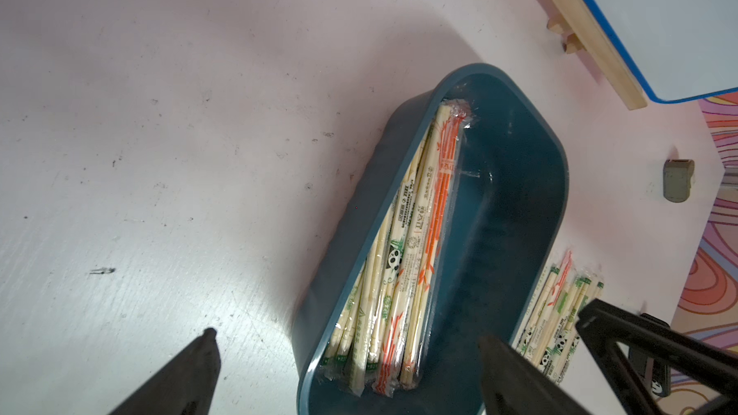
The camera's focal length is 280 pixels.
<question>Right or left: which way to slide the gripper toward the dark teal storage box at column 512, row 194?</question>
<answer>right</answer>
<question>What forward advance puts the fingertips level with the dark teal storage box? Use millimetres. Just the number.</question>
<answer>171</answer>
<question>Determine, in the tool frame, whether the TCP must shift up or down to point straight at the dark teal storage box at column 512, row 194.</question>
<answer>down</answer>
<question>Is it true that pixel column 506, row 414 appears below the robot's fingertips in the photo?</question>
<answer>yes</answer>
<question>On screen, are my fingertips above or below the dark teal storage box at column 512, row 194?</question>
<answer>below</answer>
